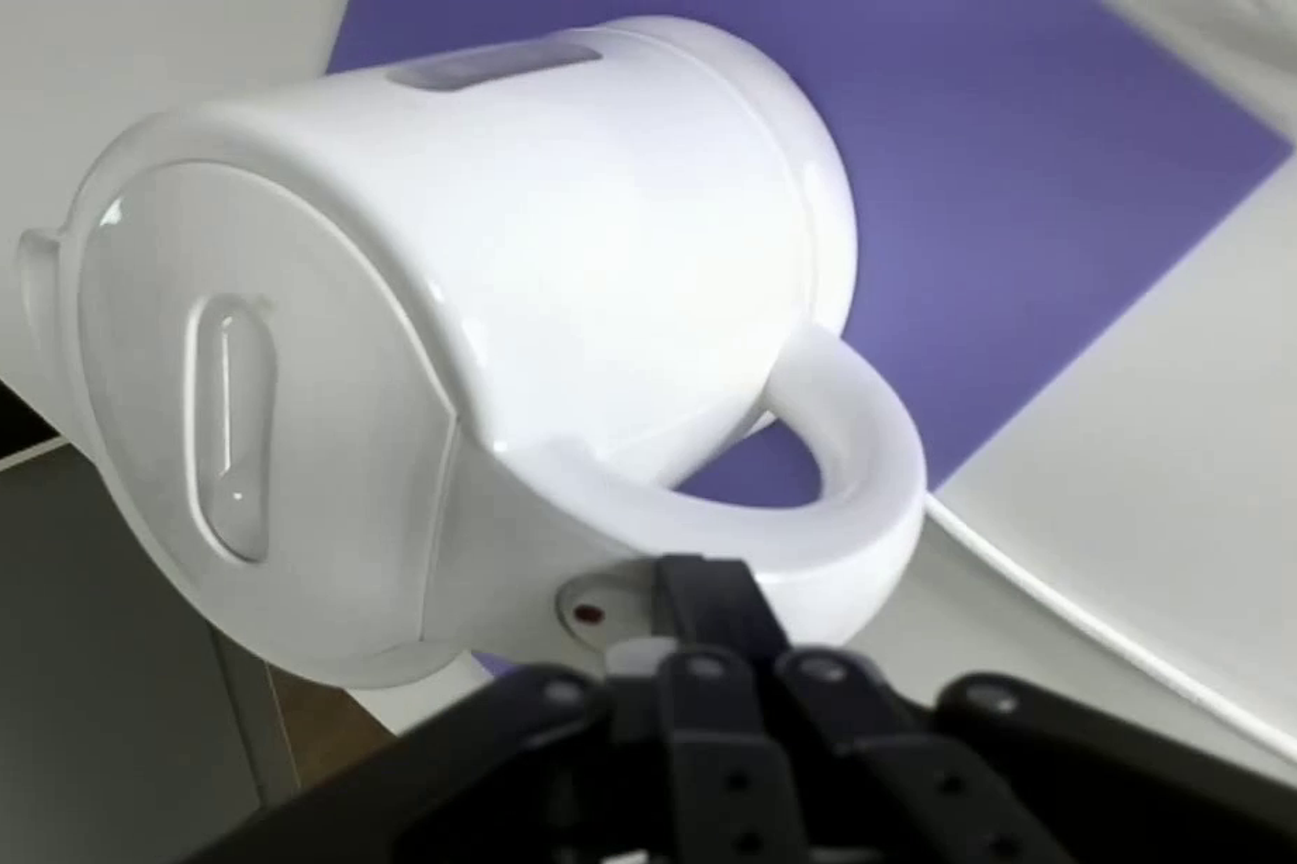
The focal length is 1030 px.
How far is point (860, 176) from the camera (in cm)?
29.5
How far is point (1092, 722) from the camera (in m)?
0.117
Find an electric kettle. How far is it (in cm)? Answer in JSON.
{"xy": [432, 290], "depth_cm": 17.1}
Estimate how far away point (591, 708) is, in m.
0.118
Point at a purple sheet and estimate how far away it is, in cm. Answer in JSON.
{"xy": [1051, 156], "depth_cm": 26.8}
